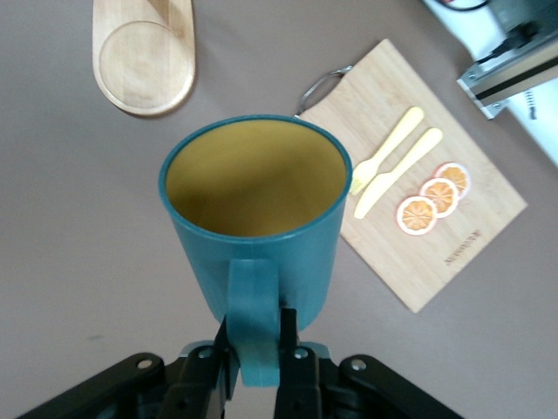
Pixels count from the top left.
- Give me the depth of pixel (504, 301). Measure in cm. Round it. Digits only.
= 52
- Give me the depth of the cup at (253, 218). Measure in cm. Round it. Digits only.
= 21
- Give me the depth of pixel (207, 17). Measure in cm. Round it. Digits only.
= 48
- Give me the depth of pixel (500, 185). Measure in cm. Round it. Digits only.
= 50
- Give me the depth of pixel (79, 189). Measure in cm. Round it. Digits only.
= 47
